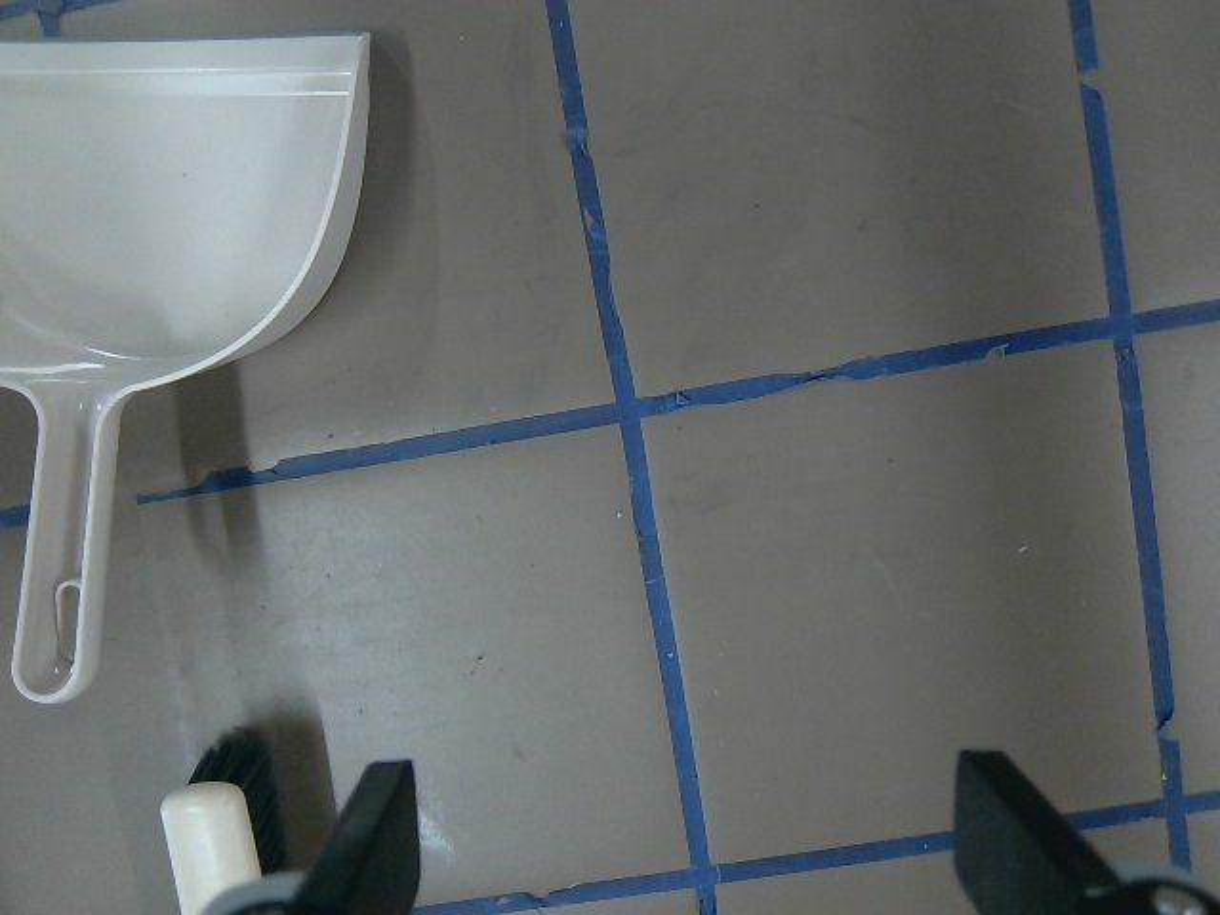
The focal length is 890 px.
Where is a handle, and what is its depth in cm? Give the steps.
Location: (58, 649)
Opposite edges: (58, 701), (75, 385)
Size in the image = sqrt((75 - 58)^2 + (701 - 385)^2) = 316 px
Physical size: about 13.3 cm
Distance from the camera = focal length * physical size / size in the image = 890 * 13.3 / 316 = 37.5 cm
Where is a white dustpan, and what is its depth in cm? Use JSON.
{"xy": [180, 176], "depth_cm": 42.7}
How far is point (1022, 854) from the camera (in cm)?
12.1
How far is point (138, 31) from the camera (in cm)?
42.1
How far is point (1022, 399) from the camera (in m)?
0.422
